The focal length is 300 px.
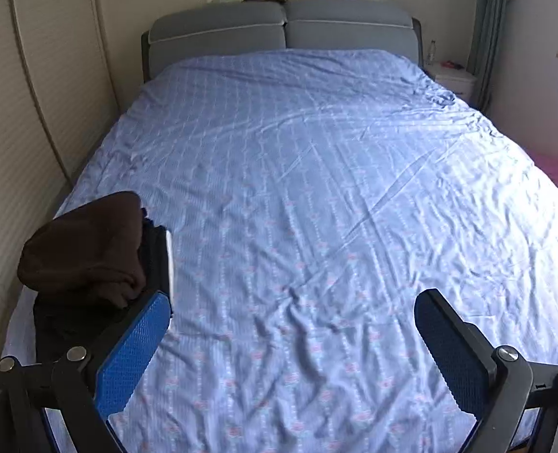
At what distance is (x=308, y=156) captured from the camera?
0.843 m

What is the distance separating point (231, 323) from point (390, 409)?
1.042ft

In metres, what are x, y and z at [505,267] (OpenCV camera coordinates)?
(0.525, 0.107, 0.537)

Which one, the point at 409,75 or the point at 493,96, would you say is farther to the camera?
the point at 493,96

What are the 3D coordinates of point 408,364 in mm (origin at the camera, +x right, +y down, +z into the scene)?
(221, 244, 438)

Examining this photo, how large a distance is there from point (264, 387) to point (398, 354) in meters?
0.234

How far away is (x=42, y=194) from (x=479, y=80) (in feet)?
10.326

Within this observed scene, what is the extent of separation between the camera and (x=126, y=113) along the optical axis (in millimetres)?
1249

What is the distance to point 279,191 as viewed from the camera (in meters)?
0.740

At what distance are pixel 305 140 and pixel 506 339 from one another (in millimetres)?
787

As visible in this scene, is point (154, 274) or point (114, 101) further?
point (114, 101)

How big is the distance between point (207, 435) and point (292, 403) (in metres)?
0.150

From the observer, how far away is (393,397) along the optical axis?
40.4cm

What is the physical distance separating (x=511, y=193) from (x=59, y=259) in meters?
1.145

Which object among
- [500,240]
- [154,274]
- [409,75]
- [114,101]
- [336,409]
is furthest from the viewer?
[114,101]

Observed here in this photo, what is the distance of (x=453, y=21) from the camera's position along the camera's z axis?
1692 millimetres

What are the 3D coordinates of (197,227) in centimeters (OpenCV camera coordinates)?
(-19.0, 0.5, 67.1)

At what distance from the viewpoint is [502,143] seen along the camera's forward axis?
3.034ft

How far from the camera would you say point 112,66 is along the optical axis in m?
1.842

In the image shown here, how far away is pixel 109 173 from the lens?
873 millimetres

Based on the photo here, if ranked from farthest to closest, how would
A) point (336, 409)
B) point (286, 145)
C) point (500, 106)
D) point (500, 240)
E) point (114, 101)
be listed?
point (114, 101) → point (500, 106) → point (286, 145) → point (500, 240) → point (336, 409)

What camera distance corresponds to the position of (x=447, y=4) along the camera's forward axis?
1589 mm

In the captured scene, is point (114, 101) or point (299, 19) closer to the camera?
point (299, 19)
